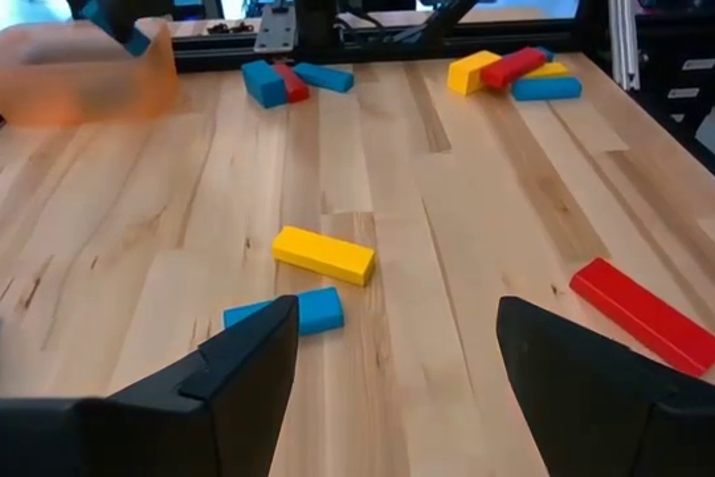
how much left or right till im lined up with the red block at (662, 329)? Right by 176 mm
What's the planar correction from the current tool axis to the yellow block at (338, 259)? Left by 27 mm, down by 60 mm
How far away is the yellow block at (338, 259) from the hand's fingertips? 200 mm
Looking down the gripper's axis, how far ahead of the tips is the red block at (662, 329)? 134 mm
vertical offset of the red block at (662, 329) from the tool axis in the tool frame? Down by 85 mm
